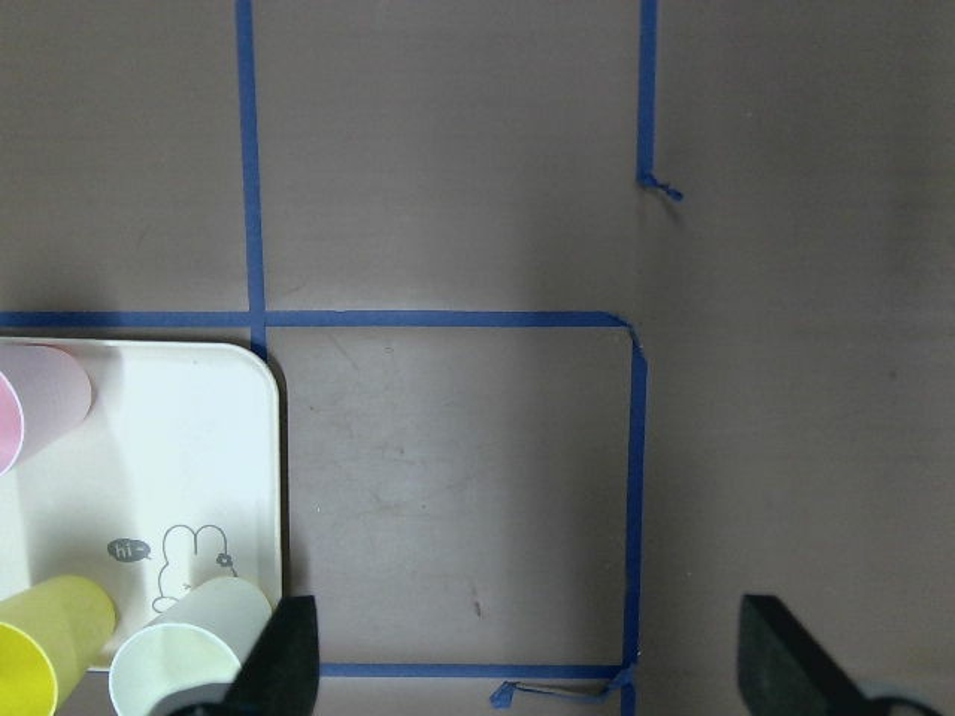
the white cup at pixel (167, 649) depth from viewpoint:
42.5 cm
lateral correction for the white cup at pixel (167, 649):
left
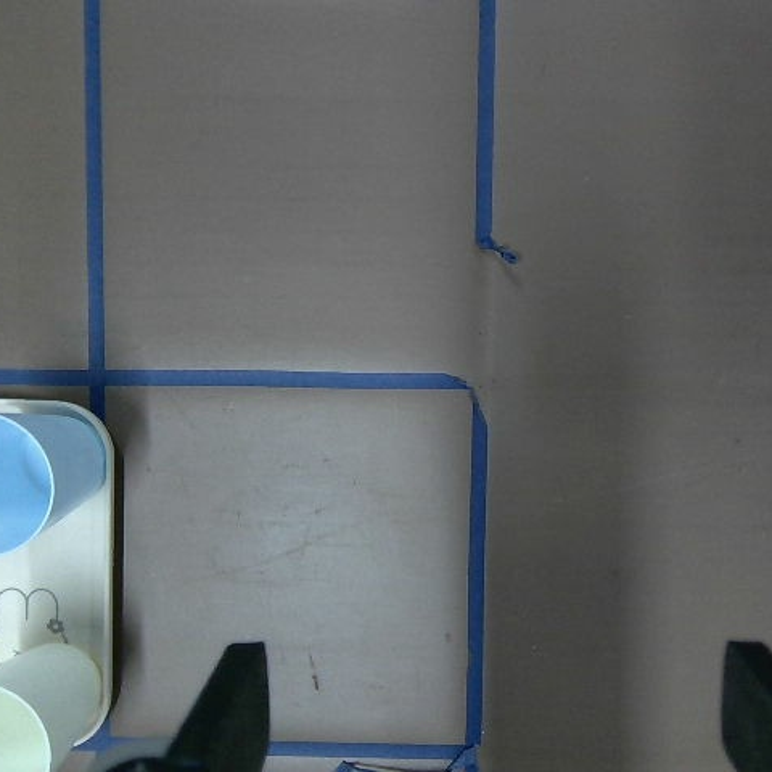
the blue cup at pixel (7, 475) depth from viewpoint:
45.4 cm
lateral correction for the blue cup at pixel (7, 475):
left
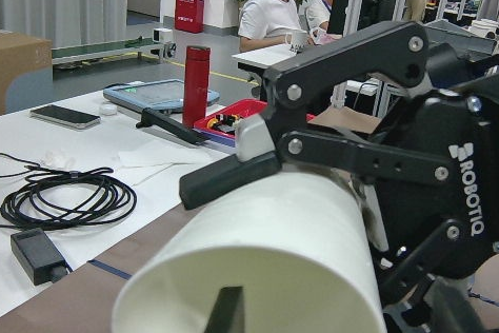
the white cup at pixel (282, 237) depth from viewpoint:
13.0 cm
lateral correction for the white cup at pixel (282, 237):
left
